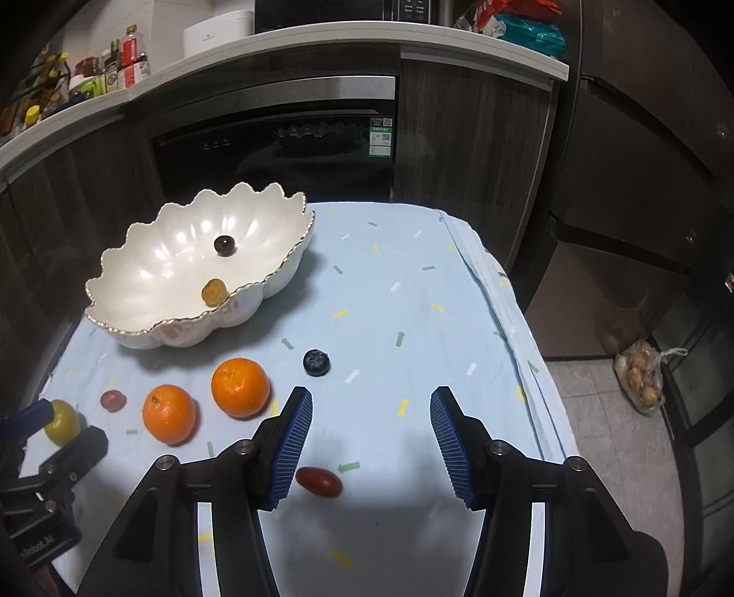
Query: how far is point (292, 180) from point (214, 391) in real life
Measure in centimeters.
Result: 51.4cm
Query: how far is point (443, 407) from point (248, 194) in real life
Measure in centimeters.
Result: 37.8cm
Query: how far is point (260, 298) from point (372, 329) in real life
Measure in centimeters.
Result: 10.0cm
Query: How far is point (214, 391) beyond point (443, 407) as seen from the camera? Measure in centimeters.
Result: 7.1cm
